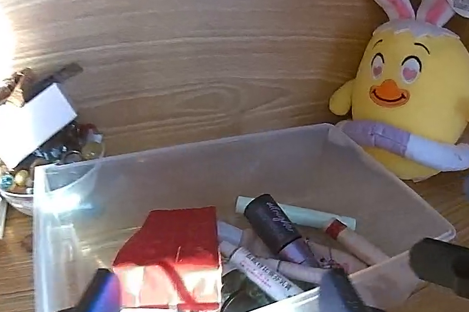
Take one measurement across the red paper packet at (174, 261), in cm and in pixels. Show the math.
Real size ≈ 5.6 cm
Opposite edges: (111, 265), (221, 259)
Size in the image = √((221 − 111)² + (265 − 259)²) = 110 px
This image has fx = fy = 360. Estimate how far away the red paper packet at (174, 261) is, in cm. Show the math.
Distance from the camera = focal length × real size ÷ size in the image = 360 × 5.6 ÷ 110 = 18.3 cm
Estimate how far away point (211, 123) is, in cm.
40.2
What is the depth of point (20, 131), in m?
0.25
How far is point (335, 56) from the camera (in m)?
0.41
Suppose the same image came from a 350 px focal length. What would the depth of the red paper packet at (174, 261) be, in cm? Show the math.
Distance from the camera = focal length × real size ÷ size in the image = 350 × 5.6 ÷ 110 = 17.8 cm
